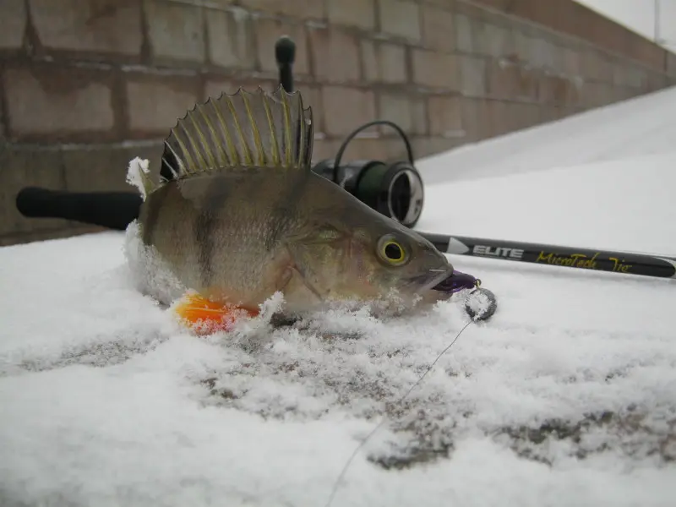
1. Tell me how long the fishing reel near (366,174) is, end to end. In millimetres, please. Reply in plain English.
In the real world, the longest dimension of the fishing reel near (366,174) is about 154 mm.
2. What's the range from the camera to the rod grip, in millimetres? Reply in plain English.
From the look of it, the rod grip is 537 mm from the camera.
